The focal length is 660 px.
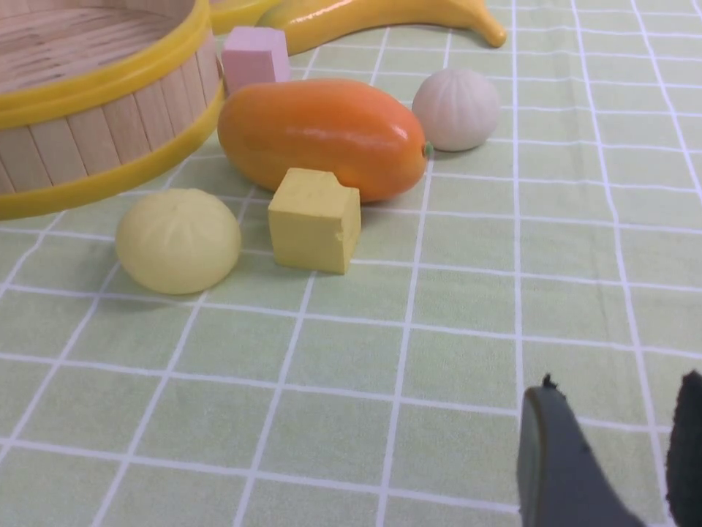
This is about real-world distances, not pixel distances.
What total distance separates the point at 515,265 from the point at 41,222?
0.803 feet

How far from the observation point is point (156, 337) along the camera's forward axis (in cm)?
28.8

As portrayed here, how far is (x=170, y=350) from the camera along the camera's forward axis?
282mm

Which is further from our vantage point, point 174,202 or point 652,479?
point 174,202

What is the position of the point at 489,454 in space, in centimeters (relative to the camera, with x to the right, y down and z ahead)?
(5.0, 6.9, 23.7)

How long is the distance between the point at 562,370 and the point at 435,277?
0.07 m

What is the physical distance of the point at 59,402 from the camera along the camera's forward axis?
0.27 m

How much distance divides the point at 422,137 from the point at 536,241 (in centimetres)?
7.5

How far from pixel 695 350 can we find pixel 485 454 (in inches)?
3.93

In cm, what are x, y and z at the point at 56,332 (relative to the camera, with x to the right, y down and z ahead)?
(-12.9, 3.0, 29.3)

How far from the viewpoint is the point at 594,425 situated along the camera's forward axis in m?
0.24

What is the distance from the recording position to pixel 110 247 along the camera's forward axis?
0.33 m

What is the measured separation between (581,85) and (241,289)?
26.7cm

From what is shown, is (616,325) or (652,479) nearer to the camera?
(652,479)

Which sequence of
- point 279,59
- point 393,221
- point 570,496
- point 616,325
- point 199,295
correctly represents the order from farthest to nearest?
1. point 279,59
2. point 393,221
3. point 199,295
4. point 616,325
5. point 570,496

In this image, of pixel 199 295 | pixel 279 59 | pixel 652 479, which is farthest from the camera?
pixel 279 59

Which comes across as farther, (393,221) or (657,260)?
(393,221)

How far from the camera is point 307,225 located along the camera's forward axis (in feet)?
0.97

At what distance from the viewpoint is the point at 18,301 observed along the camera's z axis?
1.017 feet

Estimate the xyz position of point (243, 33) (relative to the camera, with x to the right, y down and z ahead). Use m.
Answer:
(-0.069, -0.147, 0.430)

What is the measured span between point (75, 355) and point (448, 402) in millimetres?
158

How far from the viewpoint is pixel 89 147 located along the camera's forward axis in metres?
0.35

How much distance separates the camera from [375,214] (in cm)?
34.3
